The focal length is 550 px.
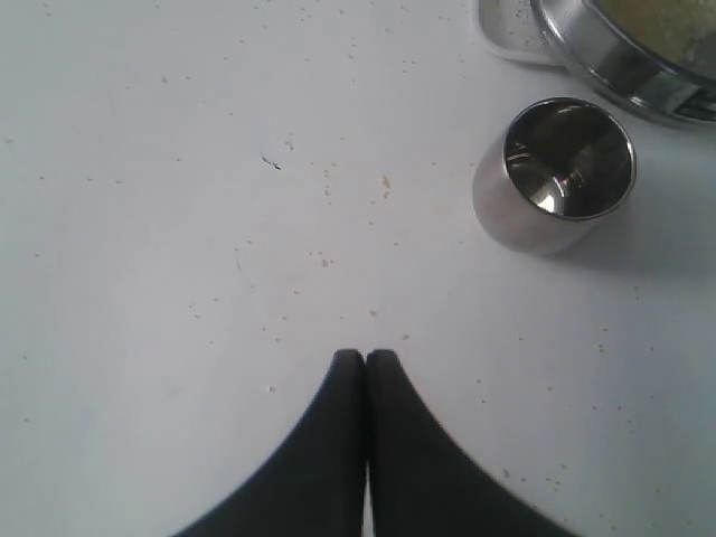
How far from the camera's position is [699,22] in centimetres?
38.2

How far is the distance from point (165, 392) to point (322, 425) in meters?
0.25

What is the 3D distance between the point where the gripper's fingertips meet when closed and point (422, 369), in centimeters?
20.0

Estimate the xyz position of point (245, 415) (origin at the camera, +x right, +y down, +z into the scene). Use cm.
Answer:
(-6.1, 9.4, 30.2)

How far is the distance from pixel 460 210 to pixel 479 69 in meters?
0.10

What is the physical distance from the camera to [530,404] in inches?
12.14

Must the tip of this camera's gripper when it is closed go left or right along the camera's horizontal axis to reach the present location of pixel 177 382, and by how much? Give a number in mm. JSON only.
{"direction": "left", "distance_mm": 101}

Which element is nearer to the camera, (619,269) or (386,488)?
(386,488)

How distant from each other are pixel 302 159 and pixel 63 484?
0.22 meters

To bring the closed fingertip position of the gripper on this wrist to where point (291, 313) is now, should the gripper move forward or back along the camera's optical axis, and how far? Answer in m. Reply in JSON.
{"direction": "forward", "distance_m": 0.200}

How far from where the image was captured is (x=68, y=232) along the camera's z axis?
32.9 cm

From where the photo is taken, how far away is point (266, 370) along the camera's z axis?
1.014ft

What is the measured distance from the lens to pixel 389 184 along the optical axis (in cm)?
34.6

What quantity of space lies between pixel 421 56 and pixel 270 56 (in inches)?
3.99

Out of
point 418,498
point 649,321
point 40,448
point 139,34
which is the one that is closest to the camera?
point 418,498

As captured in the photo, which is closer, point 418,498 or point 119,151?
point 418,498

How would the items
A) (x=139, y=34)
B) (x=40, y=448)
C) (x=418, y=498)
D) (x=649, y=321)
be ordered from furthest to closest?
(x=139, y=34), (x=649, y=321), (x=40, y=448), (x=418, y=498)

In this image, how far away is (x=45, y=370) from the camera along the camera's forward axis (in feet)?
1.00

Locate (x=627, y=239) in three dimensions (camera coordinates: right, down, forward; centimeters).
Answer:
(16.5, -0.2, 34.0)

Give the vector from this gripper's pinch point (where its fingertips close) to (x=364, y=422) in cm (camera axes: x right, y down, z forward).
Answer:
(0.0, -0.3, -3.1)

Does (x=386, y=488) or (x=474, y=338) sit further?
(x=474, y=338)

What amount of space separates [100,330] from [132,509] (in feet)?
0.32

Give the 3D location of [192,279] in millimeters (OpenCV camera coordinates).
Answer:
(-96, 21, 324)

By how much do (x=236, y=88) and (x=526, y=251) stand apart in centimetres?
21.0

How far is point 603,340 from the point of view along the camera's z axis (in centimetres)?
32.1

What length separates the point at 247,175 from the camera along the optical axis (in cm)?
34.4

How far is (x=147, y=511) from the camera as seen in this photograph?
0.937 feet
